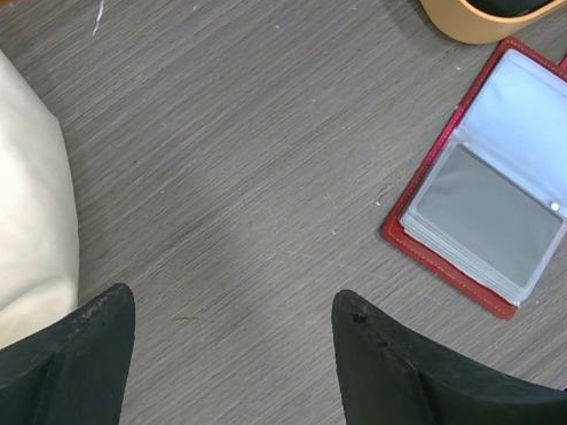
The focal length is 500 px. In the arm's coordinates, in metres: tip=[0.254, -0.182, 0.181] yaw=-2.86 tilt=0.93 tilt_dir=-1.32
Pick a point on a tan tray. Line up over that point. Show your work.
Tan tray: at (470, 25)
Spot straight below the gripper: (223, 279)
Error right in the image ≈ 0.145 m
Error up in the image ≈ 0.151 m
Image right, in the arm's axes = (cos(yaw), sin(yaw)) = (cos(-2.86), sin(-2.86)) = (-0.961, -0.278)
Image up, in the arm's axes = (-sin(yaw), cos(yaw)) = (0.278, -0.961)
Move = error right * image right + error up * image up = 0.145 * (-0.961, -0.278) + 0.151 * (0.278, -0.961) = (-0.097, -0.185) m
Target = tip + move = (0.254, -0.182) + (-0.097, -0.185) = (0.157, -0.367) m
Length of the move = sqrt((-0.097)^2 + (-0.185)^2) = 0.209 m
Lined up before moving (within 0.02 m)? 0.209 >= 0.02, so no
